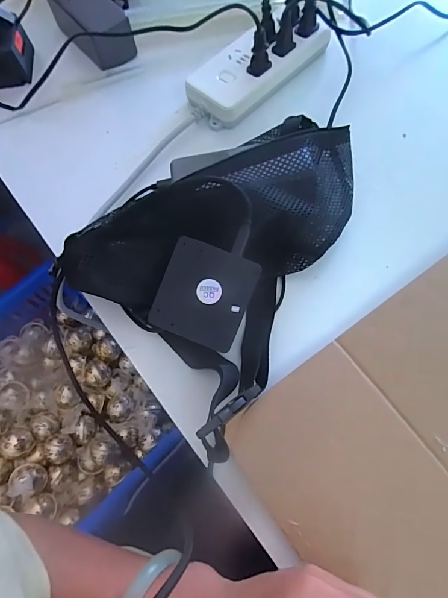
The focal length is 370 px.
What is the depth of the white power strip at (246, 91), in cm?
44.7
